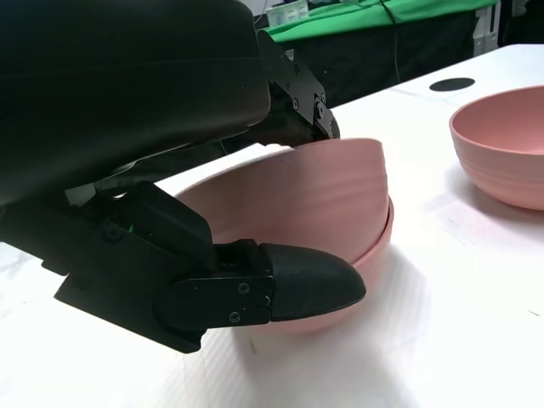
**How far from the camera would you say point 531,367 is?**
That's 5.9in.

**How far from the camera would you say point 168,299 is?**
That's 3.4in.

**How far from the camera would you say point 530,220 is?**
That's 8.8in.

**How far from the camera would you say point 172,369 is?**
That's 7.9in.

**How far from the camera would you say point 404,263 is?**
That's 8.7in.

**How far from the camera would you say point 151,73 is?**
That's 2.5in.

